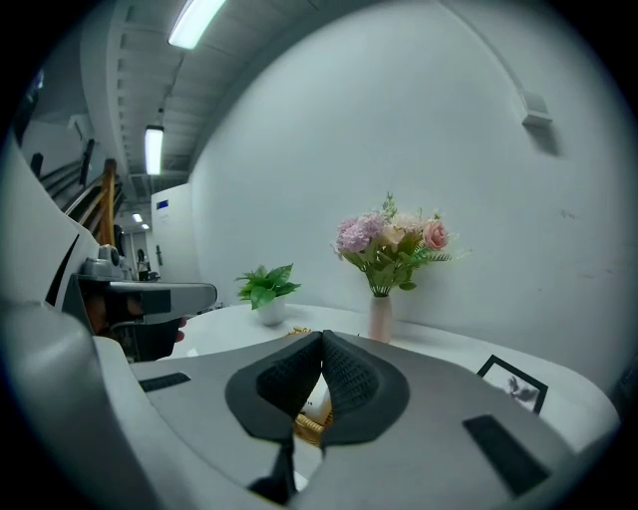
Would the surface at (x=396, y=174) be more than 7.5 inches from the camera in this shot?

yes

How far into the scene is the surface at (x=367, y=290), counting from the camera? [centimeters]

About 45.5 centimeters from the camera.

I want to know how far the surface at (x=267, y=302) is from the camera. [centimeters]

Somewhere near 35.9 centimeters.

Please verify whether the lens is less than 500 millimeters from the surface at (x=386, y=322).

yes

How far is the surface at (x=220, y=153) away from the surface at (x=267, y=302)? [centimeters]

Straight line: 134.8 centimeters.

